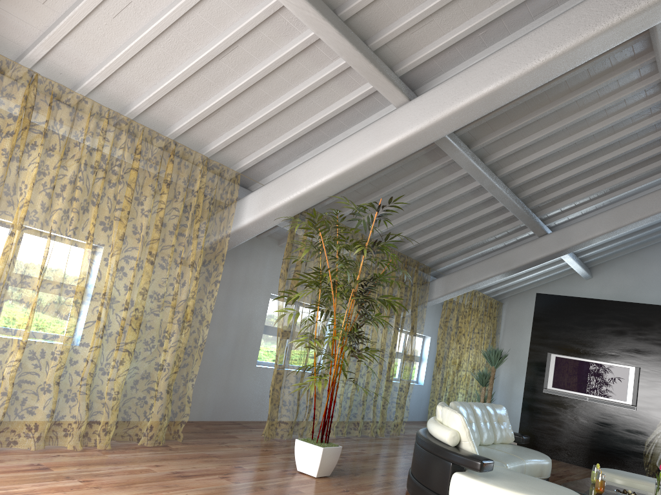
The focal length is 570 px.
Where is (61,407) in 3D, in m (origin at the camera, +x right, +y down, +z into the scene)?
(-4.20, 2.50, 8.94)

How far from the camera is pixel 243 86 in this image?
459cm

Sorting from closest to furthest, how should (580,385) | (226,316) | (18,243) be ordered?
1. (226,316)
2. (580,385)
3. (18,243)

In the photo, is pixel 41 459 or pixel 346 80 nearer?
pixel 41 459

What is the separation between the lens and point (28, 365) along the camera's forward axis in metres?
9.29

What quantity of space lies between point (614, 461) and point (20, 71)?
1173cm

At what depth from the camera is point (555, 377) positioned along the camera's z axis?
9.20 m

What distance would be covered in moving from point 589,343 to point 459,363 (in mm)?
11145

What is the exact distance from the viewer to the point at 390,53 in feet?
15.3

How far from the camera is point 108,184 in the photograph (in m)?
10.3

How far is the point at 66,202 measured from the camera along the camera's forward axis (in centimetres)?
942

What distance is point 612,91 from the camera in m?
5.79

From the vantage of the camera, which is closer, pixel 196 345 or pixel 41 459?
pixel 41 459

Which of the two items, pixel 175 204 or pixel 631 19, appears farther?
pixel 175 204

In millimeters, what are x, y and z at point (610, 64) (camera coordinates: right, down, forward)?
(2631, -1723, 5370)

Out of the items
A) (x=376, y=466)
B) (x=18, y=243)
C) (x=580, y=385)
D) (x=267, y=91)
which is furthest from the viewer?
(x=18, y=243)

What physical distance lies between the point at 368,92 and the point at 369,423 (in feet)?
25.9

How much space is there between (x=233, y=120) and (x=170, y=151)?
5.66 m

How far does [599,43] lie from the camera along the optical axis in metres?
4.16

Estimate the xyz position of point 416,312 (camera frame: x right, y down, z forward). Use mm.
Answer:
(2331, 1786, 15601)

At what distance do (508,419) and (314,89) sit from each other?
4.28 m

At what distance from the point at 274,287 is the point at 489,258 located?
11.2 ft

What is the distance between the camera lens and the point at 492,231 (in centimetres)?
850
